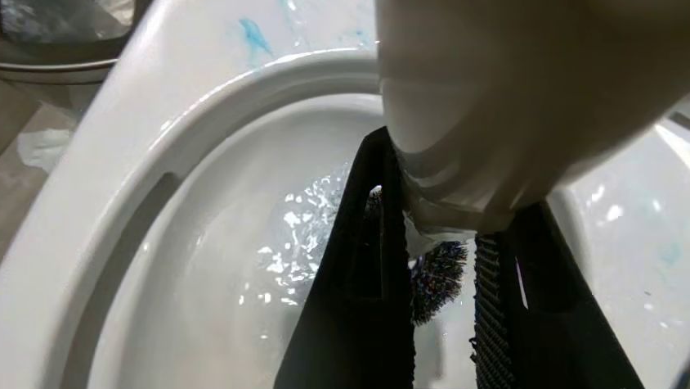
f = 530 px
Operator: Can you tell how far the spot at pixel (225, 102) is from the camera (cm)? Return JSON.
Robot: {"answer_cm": 32.6}
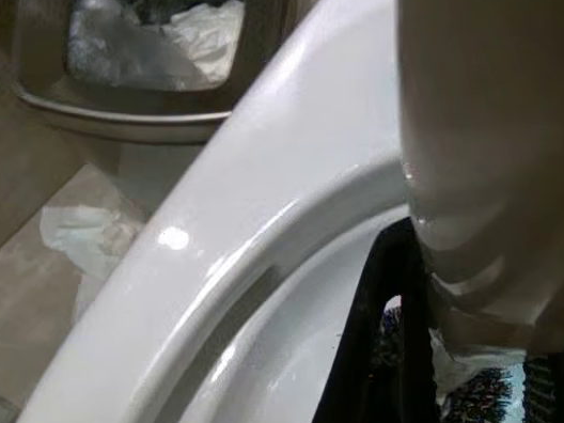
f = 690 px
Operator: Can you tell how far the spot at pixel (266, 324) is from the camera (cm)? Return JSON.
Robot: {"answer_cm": 35.5}
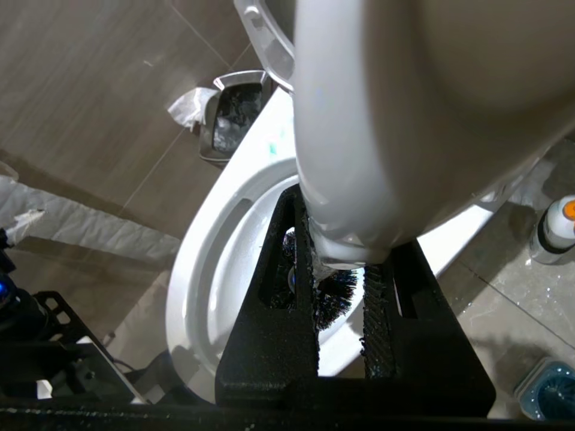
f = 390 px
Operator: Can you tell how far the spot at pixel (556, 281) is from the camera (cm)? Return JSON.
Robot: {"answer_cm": 77.9}
